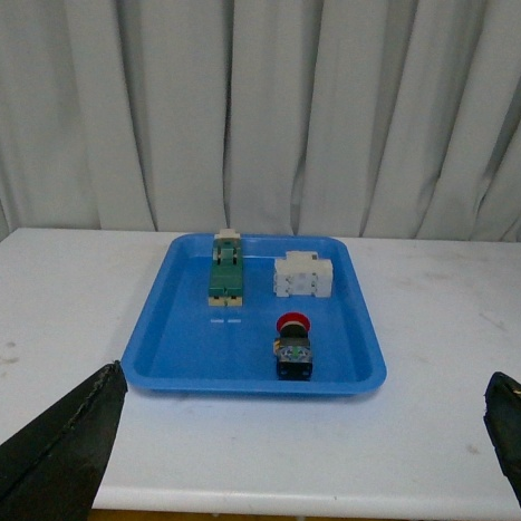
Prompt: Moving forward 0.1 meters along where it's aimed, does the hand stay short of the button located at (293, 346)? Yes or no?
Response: Yes.

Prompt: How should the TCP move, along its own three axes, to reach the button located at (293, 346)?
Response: Right 0.028 meters, down 0.228 meters and forward 0.287 meters.

